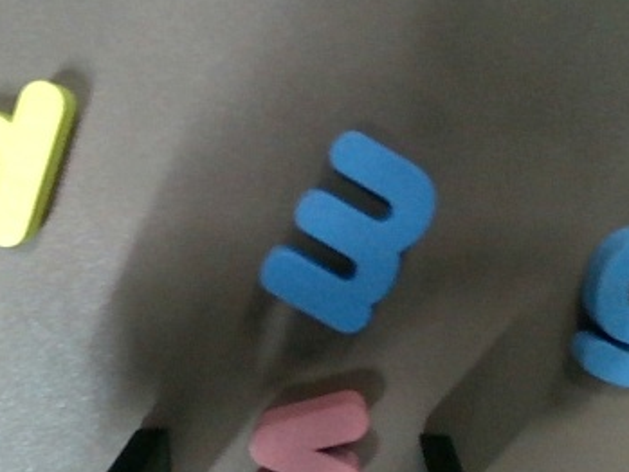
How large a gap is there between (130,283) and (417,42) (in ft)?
0.254

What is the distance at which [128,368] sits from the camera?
15.2 centimetres

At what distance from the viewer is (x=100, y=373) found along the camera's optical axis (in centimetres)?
15.2

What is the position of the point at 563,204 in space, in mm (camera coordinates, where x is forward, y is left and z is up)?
(143, -52, 7)

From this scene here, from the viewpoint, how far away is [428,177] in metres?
0.143

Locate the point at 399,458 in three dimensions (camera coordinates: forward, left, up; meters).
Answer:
(0.155, -0.019, -0.049)

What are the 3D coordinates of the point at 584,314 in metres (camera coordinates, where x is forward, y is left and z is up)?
(0.148, -0.058, -0.017)

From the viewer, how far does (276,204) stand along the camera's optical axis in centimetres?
14.5

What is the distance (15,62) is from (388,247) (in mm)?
83

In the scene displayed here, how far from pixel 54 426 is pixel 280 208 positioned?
0.069 m

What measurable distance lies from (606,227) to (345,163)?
2.25 inches

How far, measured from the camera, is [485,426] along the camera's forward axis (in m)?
0.153

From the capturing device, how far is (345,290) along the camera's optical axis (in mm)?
141

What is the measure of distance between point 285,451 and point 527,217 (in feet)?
0.232

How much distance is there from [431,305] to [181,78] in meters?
0.070

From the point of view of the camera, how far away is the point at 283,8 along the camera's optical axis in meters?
0.137

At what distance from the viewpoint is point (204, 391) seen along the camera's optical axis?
153 millimetres

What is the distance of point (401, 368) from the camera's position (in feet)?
0.495
